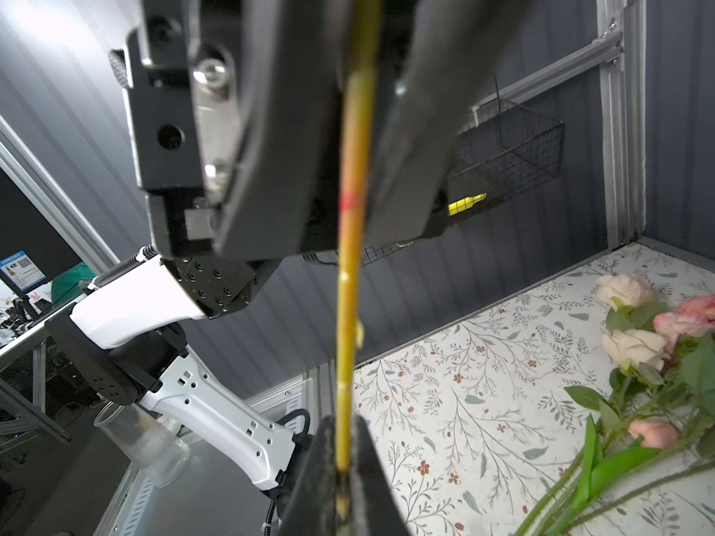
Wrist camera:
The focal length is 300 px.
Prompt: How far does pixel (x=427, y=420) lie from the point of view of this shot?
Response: Close to 538mm.

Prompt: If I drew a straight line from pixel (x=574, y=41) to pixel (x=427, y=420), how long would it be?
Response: 700mm or so.

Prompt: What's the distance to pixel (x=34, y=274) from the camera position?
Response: Roughly 601mm.

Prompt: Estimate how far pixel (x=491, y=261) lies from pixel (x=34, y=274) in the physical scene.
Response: roughly 998mm

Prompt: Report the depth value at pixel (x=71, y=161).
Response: 494mm from the camera.

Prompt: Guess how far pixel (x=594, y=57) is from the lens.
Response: Roughly 562mm from the viewpoint.

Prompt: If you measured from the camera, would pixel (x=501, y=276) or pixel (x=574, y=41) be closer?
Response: Looks like pixel (x=574, y=41).

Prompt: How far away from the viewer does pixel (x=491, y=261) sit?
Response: Around 722mm.

